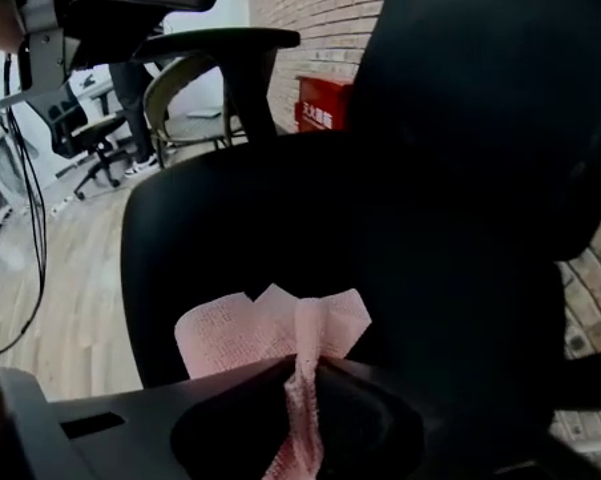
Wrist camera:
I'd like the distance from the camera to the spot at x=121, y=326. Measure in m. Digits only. 0.507
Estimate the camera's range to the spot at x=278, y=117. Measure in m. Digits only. 1.523
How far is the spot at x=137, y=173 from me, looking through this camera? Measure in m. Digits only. 1.198
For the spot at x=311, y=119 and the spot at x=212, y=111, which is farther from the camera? spot at x=212, y=111
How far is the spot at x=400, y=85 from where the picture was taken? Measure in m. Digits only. 0.264
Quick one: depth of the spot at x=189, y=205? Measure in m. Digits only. 0.219
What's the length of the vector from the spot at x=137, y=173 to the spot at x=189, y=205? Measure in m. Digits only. 1.506
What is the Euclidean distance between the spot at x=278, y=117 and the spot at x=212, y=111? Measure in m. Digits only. 0.891
